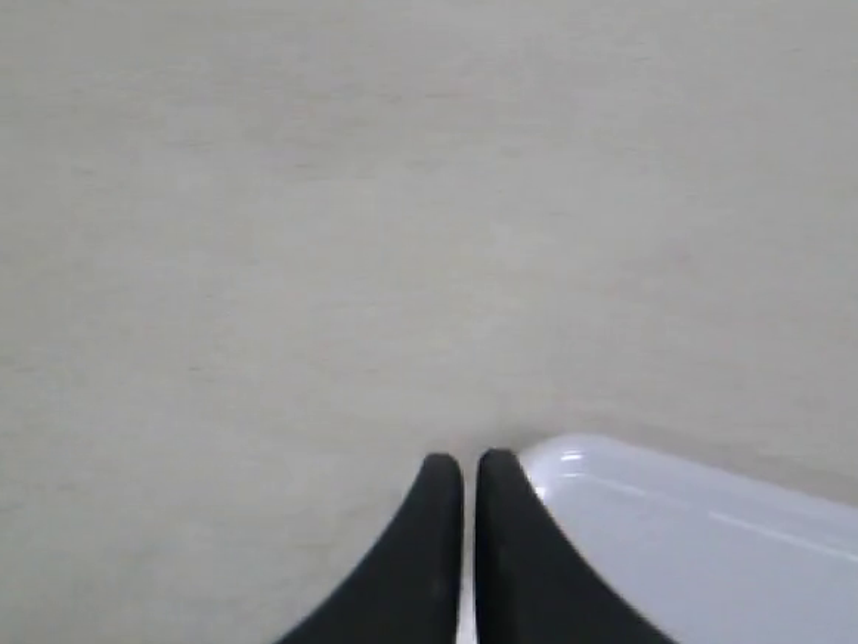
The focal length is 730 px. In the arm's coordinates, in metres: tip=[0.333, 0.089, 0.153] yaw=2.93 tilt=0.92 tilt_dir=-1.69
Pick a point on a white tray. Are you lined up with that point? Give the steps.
White tray: at (802, 594)
Where the gripper would land if lowered straight down: (509, 642)
Error right in the image ≈ 0.104 m
Error up in the image ≈ 0.015 m
Image right, in the arm's axes = (cos(yaw), sin(yaw)) = (cos(2.93), sin(2.93)) = (-0.978, 0.210)
Image up, in the arm's axes = (-sin(yaw), cos(yaw)) = (-0.210, -0.978)
Move = error right × image right + error up × image up = 0.104 × (-0.978, 0.210) + 0.015 × (-0.210, -0.978) = (-0.105, 0.007) m
New position = tip + move = (0.333, 0.089) + (-0.105, 0.007) = (0.228, 0.096) m
Length of the move = √((-0.105)² + 0.007²) = 0.105 m
Lined up (within 0.02 m)? 0.105 ≥ 0.02, so no
